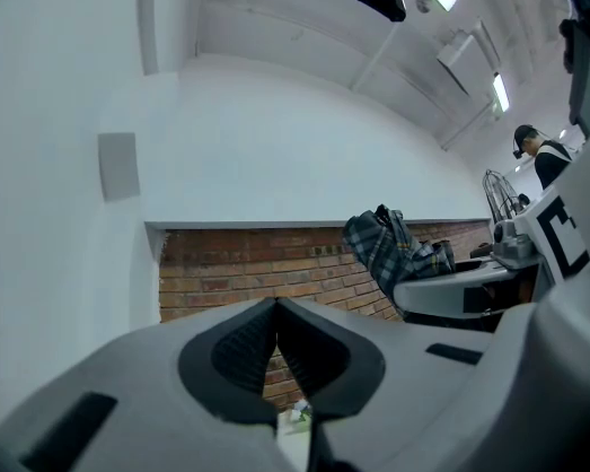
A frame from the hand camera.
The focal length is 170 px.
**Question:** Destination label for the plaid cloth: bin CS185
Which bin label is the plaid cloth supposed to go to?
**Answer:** The plaid cloth should go to bin CS185.

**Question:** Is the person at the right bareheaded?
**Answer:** No, they have a cap on.

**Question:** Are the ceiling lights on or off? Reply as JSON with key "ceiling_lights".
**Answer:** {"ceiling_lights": "on"}

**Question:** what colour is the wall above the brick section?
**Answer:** The wall above the brick is white.

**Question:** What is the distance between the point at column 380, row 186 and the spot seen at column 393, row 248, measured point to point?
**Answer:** 106.8 centimeters

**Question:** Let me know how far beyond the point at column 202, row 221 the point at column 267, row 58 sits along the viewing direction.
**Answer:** 58.9 centimeters

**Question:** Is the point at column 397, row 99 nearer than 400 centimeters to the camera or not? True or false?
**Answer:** true

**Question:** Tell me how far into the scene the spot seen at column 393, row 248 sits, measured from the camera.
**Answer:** 15.3 centimeters

